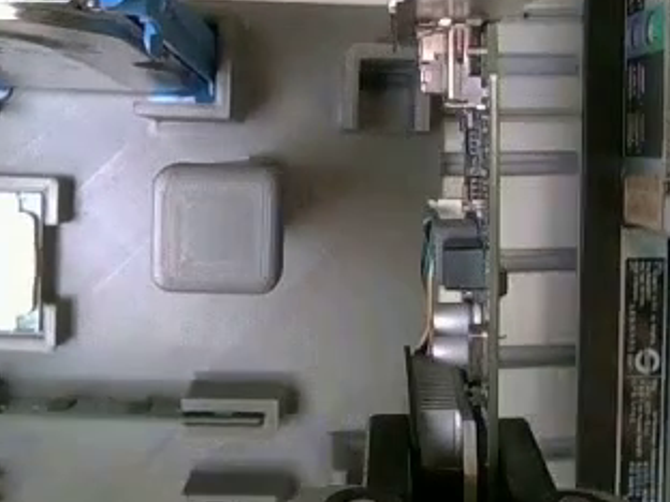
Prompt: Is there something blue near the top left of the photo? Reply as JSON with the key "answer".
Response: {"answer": "yes"}

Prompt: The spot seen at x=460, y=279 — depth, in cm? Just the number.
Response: 14.4

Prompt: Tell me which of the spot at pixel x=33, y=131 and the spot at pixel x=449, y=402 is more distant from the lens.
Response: spot at pixel x=33, y=131

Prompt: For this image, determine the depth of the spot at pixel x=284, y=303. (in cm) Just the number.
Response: 33.7

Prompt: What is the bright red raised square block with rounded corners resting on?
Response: The block is grey, not red; it's on a grey surface.

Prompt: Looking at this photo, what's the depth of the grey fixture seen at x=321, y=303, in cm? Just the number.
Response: 33.8

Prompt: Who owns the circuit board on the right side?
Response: The photo doesn't show who owns the circuit board.

